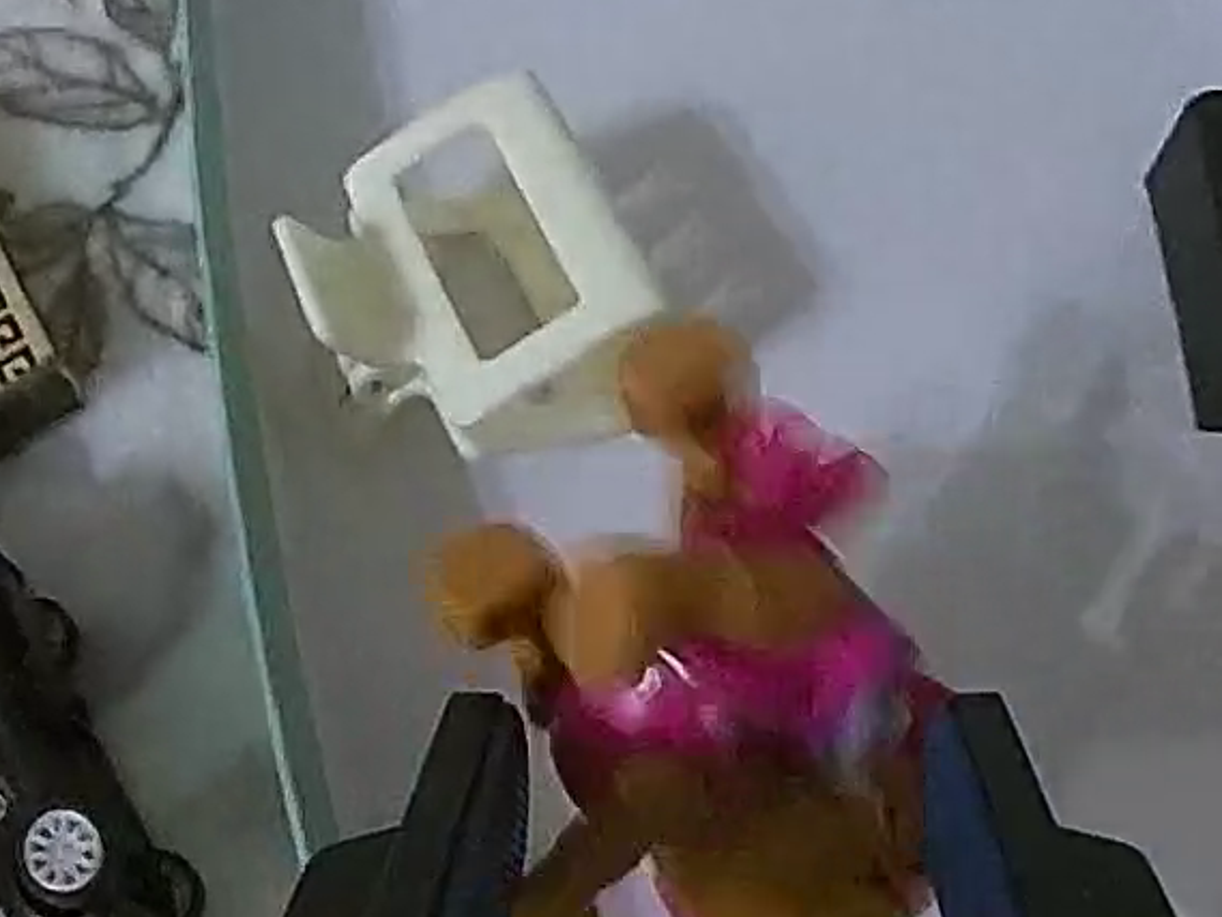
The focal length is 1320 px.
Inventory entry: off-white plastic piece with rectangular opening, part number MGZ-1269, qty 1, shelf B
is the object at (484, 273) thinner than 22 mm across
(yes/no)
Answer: no
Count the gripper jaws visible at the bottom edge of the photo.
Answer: There are two gripper jaws.
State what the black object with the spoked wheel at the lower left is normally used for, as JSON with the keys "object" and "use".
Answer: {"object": "toy vehicle", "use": "being rolled around in play"}
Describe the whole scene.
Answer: A gripper with two dark jaws is over a pale surface, with a blurry brown and shiny pink object between the jaws. Beyond it lies an off-white plastic piece with a rectangular opening and a flap at its side. To the left, past a greenish glass-like edge, are a black toy vehicle with a spoked wheel and part of an object with dark lettering, on a surface with a leaf pattern.
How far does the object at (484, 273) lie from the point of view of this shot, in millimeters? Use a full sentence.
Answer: From the lens, the object at (484, 273) is about 182 mm away.
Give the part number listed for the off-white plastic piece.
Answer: Part number MGZ-1269
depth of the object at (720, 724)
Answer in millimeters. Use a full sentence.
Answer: The object at (720, 724) is at a depth of 113 mm.
